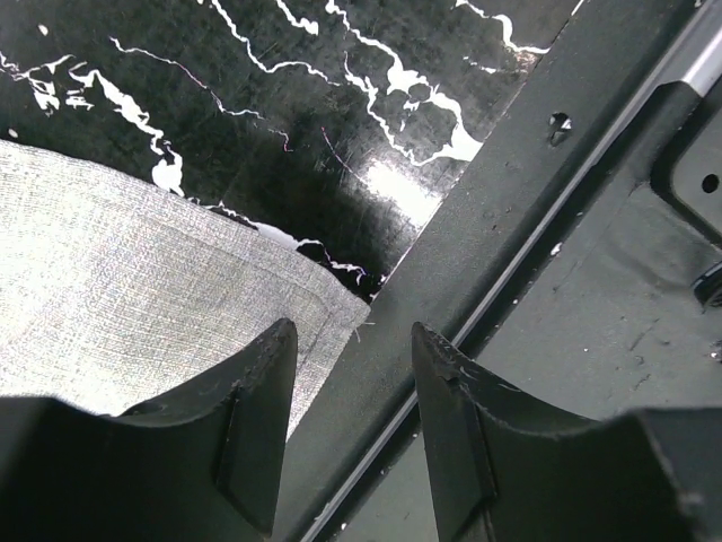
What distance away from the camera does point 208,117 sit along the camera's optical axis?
0.14 meters

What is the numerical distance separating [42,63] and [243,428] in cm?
12.6

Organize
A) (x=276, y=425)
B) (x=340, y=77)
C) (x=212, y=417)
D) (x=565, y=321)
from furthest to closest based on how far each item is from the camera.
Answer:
(x=565, y=321) > (x=340, y=77) > (x=276, y=425) > (x=212, y=417)

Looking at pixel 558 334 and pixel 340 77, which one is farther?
pixel 558 334

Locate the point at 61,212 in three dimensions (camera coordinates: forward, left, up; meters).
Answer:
(0.138, 0.096, 0.020)

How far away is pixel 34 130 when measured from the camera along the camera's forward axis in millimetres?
133

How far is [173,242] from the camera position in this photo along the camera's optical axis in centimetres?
14.4

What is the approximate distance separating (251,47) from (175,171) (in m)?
0.04

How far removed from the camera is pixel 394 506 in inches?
6.86

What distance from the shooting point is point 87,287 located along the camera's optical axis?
141 mm

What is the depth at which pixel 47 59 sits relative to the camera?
0.13 metres

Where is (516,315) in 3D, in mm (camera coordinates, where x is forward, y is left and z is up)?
(160, -56, -15)

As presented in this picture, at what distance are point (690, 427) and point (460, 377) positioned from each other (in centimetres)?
6.1

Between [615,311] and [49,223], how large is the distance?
0.646 feet

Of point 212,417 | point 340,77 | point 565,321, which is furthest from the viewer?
point 565,321

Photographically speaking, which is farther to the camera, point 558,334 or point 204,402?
point 558,334

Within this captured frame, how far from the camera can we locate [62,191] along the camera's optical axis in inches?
5.39

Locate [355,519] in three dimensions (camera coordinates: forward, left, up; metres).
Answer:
(0.175, 0.003, -0.098)

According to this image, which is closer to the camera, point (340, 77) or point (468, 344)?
point (340, 77)

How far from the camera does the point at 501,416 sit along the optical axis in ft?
0.22

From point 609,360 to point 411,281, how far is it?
0.272 ft

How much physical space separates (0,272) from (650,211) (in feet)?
0.72

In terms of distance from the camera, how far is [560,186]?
0.16 meters
